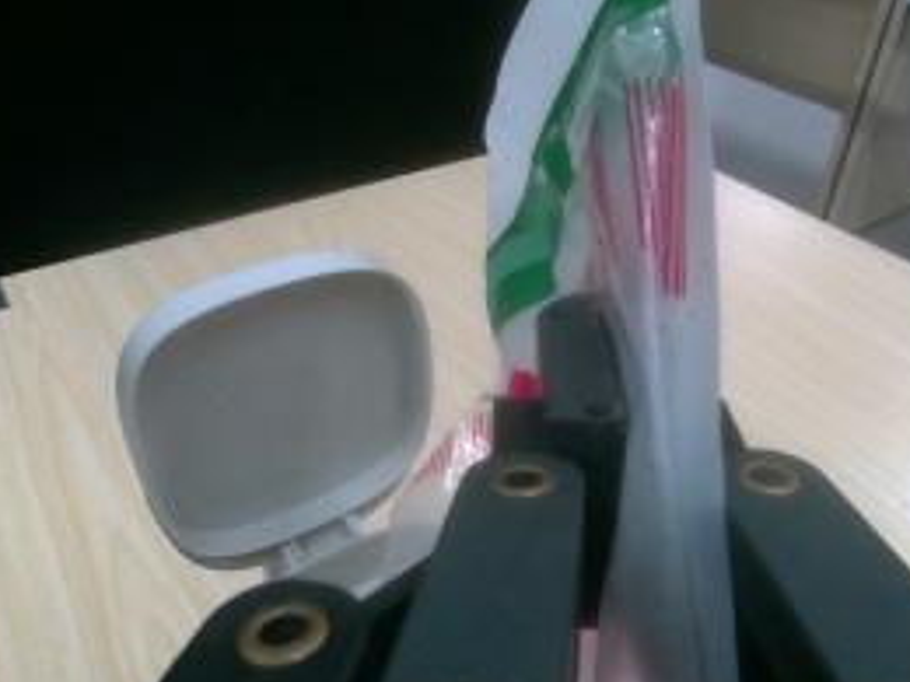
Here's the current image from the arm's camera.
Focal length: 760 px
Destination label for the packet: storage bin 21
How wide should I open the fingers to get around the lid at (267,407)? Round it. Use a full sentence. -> The lid at (267,407) is approximately 3 in in width.
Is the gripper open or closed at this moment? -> The gripper is closed on a translucent packet with green and pink markings.
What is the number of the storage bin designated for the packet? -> Bin 21
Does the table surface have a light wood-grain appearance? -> Yes, it does.
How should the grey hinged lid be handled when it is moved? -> It should be swung gently about its hinge without being forced or twisted.
